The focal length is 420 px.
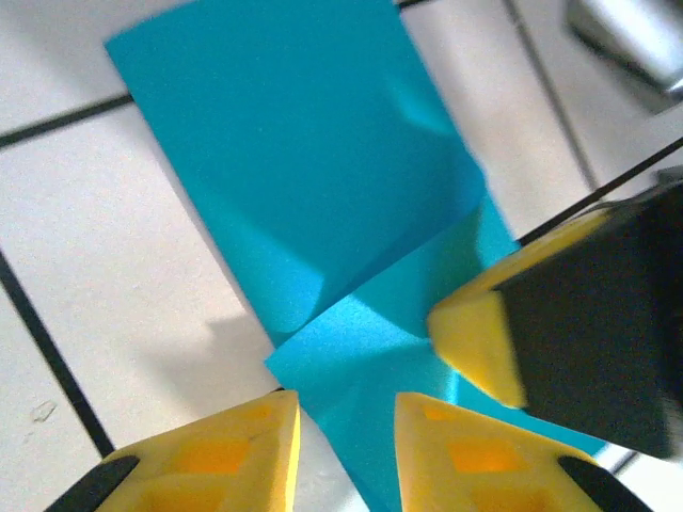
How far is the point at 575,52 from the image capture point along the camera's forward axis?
0.179 metres

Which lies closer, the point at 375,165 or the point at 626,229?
the point at 626,229

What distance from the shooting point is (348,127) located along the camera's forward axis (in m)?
0.144

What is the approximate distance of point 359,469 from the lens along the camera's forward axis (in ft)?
0.445

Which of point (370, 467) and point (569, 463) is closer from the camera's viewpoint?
point (569, 463)

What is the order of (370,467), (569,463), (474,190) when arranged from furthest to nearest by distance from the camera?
1. (474,190)
2. (370,467)
3. (569,463)

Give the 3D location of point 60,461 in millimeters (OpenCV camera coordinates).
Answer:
(-75, 54, 112)

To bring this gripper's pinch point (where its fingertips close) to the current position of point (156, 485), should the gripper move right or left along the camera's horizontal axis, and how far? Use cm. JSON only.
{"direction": "left", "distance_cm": 2.7}

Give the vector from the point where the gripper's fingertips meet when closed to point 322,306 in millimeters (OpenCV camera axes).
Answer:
(-7, -19, 43)

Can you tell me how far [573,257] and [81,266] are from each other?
12.8 centimetres

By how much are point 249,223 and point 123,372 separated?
5.6 centimetres

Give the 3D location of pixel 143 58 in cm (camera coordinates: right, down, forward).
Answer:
(-5.9, -6.0, 12.6)

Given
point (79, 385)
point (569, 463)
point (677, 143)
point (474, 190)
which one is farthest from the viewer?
point (677, 143)

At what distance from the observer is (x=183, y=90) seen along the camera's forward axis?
129mm

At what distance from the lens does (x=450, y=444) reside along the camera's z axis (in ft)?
0.227

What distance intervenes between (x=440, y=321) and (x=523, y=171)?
0.241 feet

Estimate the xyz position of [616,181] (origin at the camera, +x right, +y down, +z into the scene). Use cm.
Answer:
(11.9, -3.3, 18.0)

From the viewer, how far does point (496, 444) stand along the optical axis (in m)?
0.071

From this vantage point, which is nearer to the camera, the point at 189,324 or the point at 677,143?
the point at 189,324

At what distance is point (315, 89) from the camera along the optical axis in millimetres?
142

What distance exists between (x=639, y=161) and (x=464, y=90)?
0.301 ft

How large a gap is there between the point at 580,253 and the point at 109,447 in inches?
5.21

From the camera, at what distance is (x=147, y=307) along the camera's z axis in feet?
0.398

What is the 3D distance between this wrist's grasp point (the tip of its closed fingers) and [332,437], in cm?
4.6

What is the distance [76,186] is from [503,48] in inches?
6.35

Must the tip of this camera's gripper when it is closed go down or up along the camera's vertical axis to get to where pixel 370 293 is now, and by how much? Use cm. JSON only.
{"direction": "up", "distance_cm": 2.2}

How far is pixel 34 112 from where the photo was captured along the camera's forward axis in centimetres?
11.6
